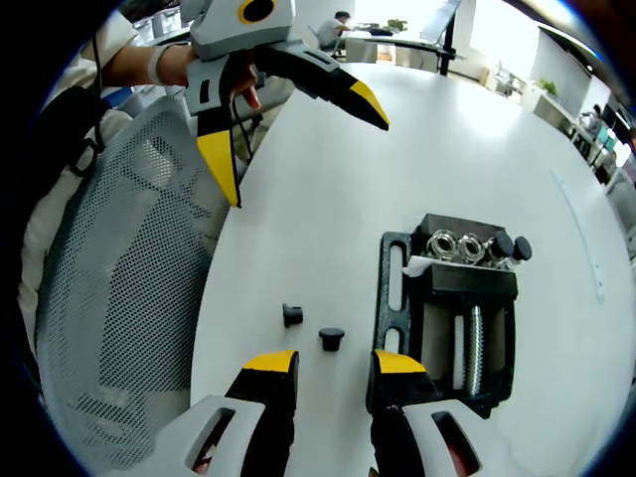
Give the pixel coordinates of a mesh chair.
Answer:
[130,248]

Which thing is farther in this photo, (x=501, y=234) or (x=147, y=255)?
(x=147, y=255)

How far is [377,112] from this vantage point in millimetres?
144

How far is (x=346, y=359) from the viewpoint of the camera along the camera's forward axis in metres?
0.145

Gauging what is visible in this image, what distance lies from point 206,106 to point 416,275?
0.182 meters

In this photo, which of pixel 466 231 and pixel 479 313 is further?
pixel 466 231

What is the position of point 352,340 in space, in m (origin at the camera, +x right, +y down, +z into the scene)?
(0.018, 0.067, 0.151)

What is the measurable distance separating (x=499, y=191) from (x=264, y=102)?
1502mm

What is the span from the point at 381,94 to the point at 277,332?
1.471 feet

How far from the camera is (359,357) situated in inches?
5.69

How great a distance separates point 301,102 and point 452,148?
282mm

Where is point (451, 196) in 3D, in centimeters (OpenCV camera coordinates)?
(13.9, -6.4, 20.5)

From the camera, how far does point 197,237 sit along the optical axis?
0.721 ft

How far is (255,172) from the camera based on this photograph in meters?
0.241

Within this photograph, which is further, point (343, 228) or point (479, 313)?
point (343, 228)

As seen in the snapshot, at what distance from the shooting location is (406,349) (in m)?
0.139

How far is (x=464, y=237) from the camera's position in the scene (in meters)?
0.129

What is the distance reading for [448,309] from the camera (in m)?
0.129
